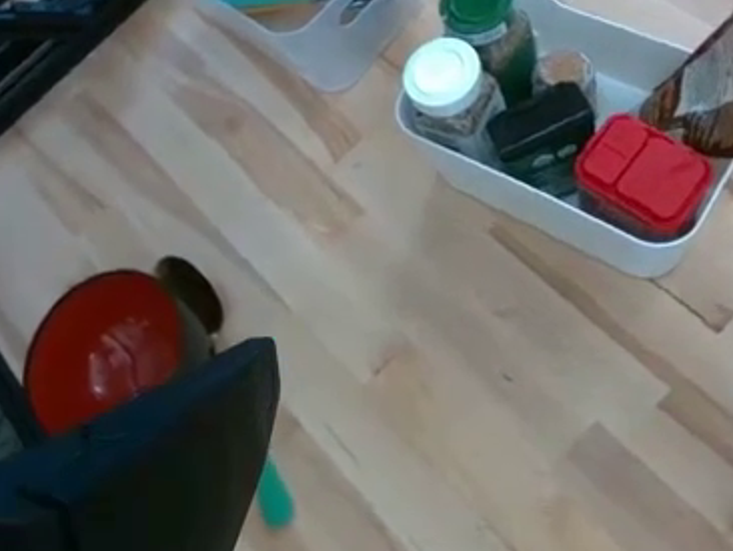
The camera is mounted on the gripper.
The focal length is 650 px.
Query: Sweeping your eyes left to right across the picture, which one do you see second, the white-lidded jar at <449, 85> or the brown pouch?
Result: The brown pouch
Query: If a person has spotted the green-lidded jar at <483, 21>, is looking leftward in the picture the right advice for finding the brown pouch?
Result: No
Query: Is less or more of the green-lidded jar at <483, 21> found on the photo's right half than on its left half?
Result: More
